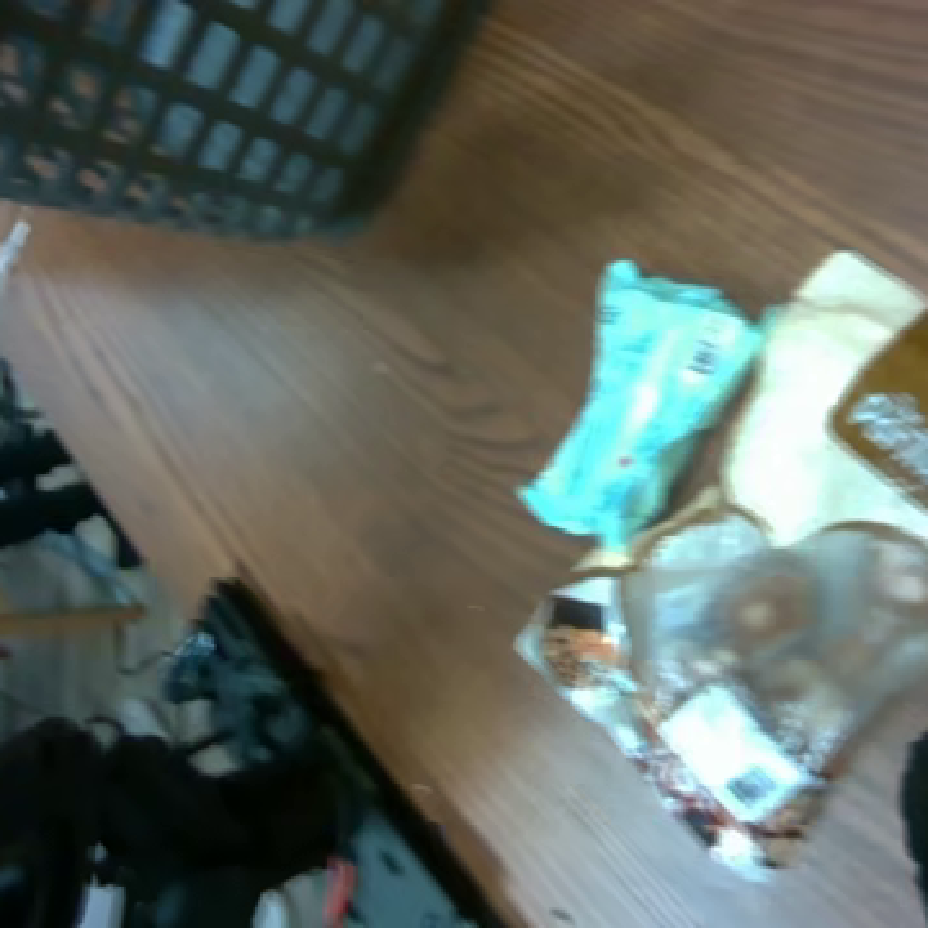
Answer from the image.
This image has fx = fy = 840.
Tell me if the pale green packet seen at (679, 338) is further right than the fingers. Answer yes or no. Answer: yes
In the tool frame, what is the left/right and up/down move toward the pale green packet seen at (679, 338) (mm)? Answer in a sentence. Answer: To center the pale green packet seen at (679, 338) on the tool axis, the gripper moves 63 millimeters right and 26 millimeters down.
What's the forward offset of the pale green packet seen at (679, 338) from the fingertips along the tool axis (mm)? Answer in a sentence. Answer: The pale green packet seen at (679, 338) lies ahead of the gripper tips, along the gripper axis, by 263 millimeters.
